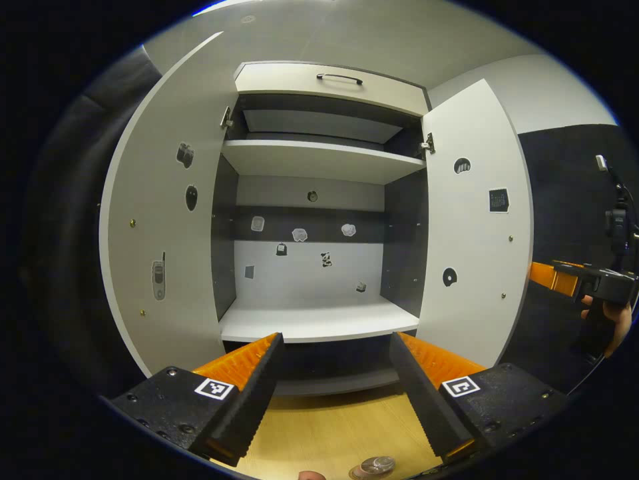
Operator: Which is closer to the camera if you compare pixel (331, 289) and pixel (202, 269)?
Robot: pixel (202, 269)
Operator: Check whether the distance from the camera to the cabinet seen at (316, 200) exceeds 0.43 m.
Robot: yes
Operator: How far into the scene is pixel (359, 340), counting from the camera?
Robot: 0.636 m from the camera.
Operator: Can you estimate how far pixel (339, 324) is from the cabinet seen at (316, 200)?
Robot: I get 0.409 m.
